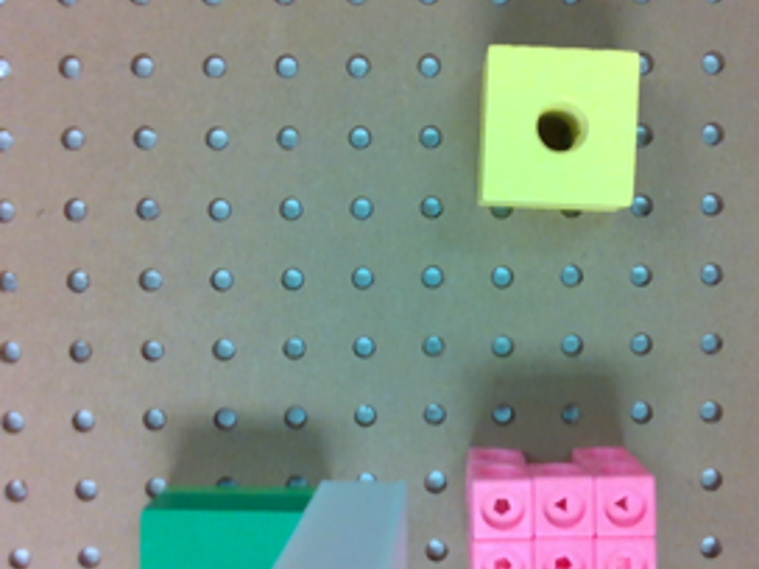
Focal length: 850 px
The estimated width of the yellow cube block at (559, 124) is 5 cm.
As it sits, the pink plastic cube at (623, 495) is 4 cm tall.
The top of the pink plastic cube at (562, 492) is 4 cm above the tabletop.
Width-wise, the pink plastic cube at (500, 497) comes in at 2 cm.
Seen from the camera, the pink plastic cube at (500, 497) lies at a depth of 28 cm.
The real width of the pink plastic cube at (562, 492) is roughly 2 cm.
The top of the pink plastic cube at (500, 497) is 4 cm above the tabletop.
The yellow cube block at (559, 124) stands 3 cm high.
